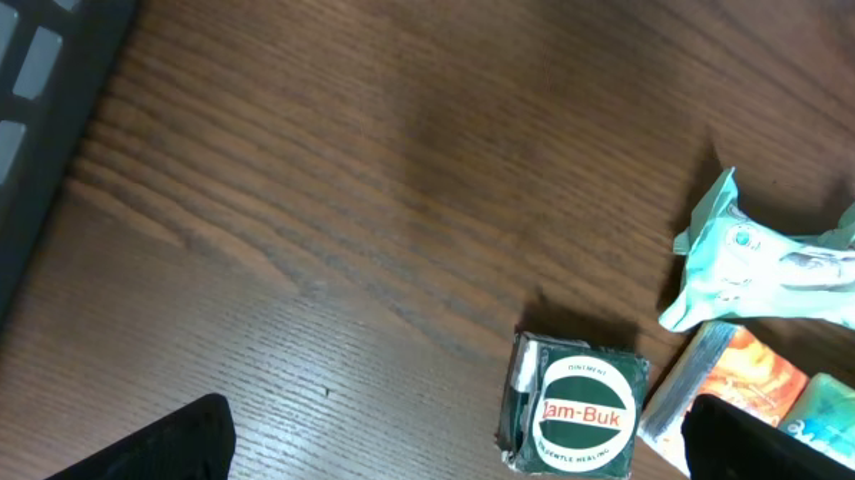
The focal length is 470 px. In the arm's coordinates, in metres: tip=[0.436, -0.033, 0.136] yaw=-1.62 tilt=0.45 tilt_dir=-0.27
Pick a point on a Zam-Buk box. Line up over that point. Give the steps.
Zam-Buk box: pixel (573, 416)
Going straight down, the gripper lands at: (421, 319)
Error right in the picture ≈ 0.070 m
Error up in the picture ≈ -0.042 m
Picture right, in the arm's axes = (cos(yaw), sin(yaw)) = (cos(-1.62), sin(-1.62)) = (-0.049, -0.999)
Picture up, in the arm's axes = (-sin(yaw), cos(yaw)) = (0.999, -0.049)
Move = error right × picture right + error up × picture up = 0.070 × (-0.049, -0.999) + (-0.042) × (0.999, -0.049) = (-0.045, -0.068) m
Goal = tip + move = (0.436, -0.033) + (-0.045, -0.068) = (0.391, -0.101) m
Distance to move = √((-0.045)² + (-0.068)²) = 0.082 m
Already lined up (within 0.02 m)? 0.082 ≥ 0.02, so no
